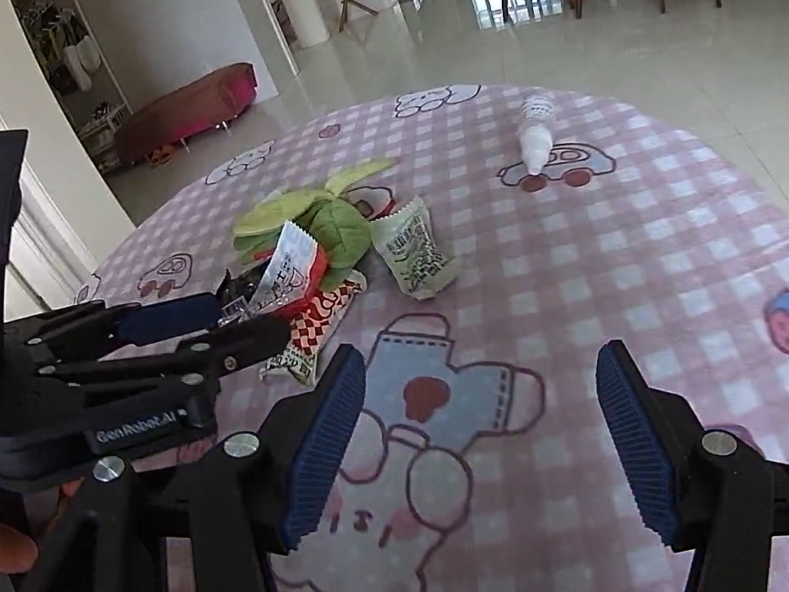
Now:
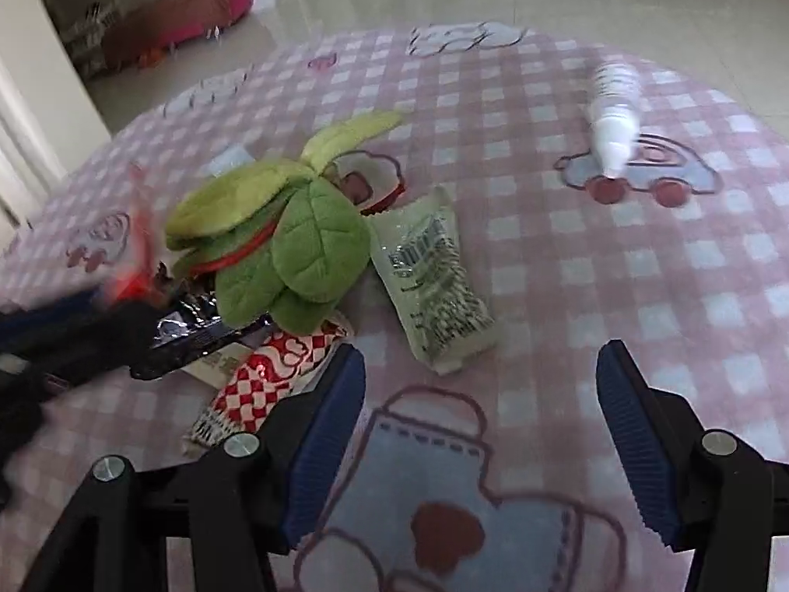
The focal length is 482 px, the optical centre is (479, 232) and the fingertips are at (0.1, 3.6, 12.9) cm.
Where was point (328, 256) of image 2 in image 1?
[344, 242]
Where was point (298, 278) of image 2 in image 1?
[325, 255]
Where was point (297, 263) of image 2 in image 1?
[324, 247]
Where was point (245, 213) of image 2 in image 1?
[289, 219]
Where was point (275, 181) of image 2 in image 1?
[307, 200]
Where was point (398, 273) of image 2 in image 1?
[392, 252]
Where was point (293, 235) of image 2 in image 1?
[321, 232]
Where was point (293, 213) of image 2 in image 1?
[320, 219]
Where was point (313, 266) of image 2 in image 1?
[335, 248]
